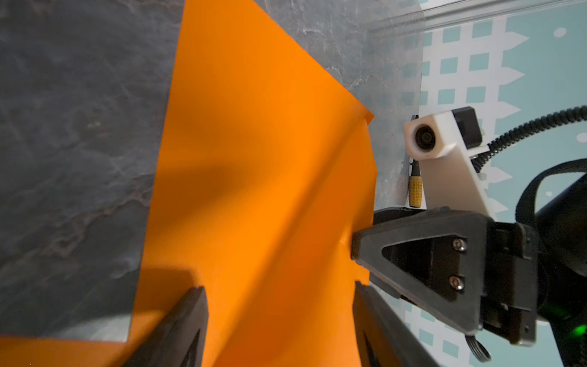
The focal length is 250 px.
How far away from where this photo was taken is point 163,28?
0.239 ft

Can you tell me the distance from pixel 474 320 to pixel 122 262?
19.0 centimetres

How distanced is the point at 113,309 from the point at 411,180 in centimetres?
49.1

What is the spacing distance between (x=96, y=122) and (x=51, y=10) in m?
0.03

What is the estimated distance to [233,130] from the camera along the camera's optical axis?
10.1cm

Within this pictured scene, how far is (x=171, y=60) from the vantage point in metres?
0.08

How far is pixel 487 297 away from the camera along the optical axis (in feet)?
0.57

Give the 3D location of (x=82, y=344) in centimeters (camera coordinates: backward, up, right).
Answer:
(-6.7, -4.2, -5.9)

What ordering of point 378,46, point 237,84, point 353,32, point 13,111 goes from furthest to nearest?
point 378,46 → point 353,32 → point 237,84 → point 13,111

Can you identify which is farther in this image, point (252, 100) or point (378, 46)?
point (378, 46)

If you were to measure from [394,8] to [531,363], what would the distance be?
0.69 metres

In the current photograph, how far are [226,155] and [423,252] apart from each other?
0.15m

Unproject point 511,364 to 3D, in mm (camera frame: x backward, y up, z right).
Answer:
(-572, -347, 446)

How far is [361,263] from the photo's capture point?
163 millimetres

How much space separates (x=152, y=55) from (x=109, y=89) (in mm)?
17

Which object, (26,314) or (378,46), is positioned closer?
(26,314)

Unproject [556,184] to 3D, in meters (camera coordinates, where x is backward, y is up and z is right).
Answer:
(-0.485, 0.002, 0.475)

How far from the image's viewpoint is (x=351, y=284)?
0.17 metres

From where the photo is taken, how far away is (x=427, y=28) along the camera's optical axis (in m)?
0.53

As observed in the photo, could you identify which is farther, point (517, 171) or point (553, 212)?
point (517, 171)

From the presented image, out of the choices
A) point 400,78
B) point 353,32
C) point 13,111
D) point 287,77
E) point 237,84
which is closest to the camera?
point 13,111

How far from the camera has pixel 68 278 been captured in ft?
0.20

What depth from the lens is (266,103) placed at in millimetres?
115
